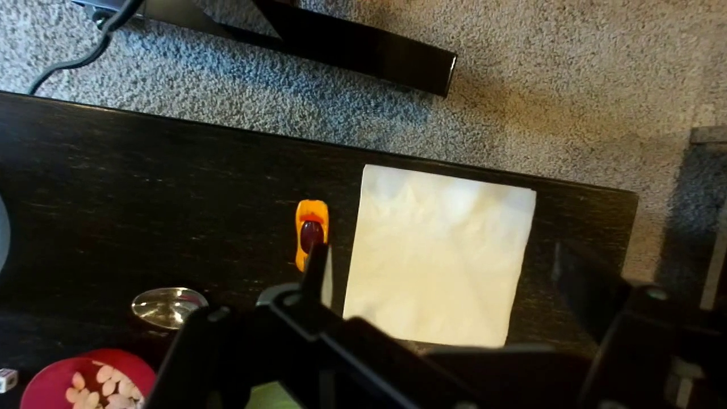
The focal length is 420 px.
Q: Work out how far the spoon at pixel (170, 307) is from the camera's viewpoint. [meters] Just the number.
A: 0.394
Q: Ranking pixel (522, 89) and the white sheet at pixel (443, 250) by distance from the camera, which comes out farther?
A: pixel (522, 89)
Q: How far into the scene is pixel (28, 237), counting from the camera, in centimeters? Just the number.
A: 40.6
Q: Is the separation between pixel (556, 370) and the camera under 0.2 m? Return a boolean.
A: true
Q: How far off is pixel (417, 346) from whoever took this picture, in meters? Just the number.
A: 0.419
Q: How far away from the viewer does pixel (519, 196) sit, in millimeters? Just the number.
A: 396
